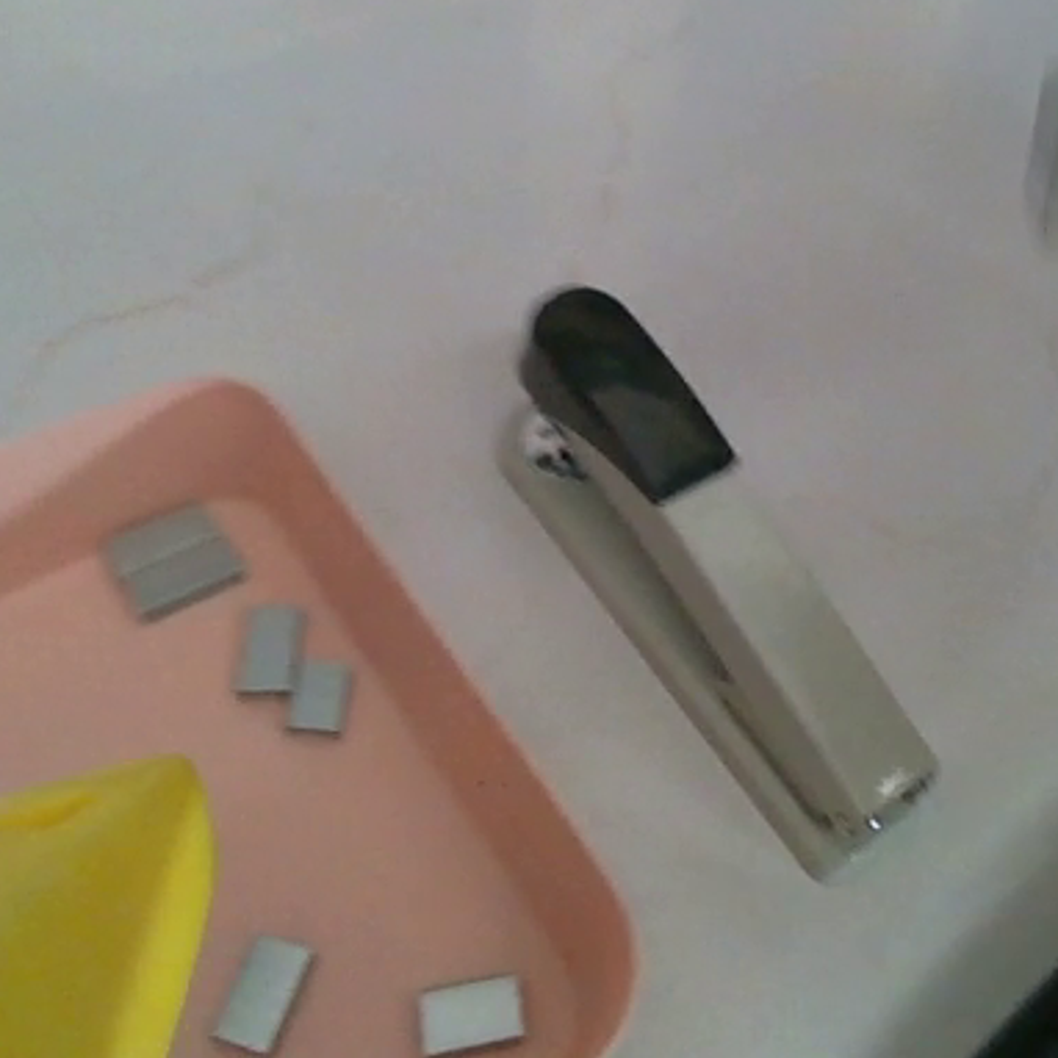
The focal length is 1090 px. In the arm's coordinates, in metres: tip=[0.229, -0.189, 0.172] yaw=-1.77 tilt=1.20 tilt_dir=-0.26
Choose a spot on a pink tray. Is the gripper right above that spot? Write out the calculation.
Pink tray: pixel (450, 655)
Spot straight below the gripper: below the picture
Offset right in the picture ≈ -0.024 m
Offset up in the picture ≈ 0.076 m
Picture right, in the arm's axes = (cos(yaw), sin(yaw)) = (cos(-1.77), sin(-1.77)) = (-0.198, -0.980)
Picture up, in the arm's axes = (-sin(yaw), cos(yaw)) = (0.980, -0.198)
Move = offset right × picture right + offset up × picture up = -0.024 × (-0.198, -0.980) + 0.076 × (0.980, -0.198) = (0.079, 0.008) m
Target = tip + move = (0.229, -0.189) + (0.079, 0.008) = (0.308, -0.181) m
Distance to move = √(0.079² + 0.008²) = 0.079 m
Lined up (within 0.02 m)? 0.079 ≥ 0.02, so no
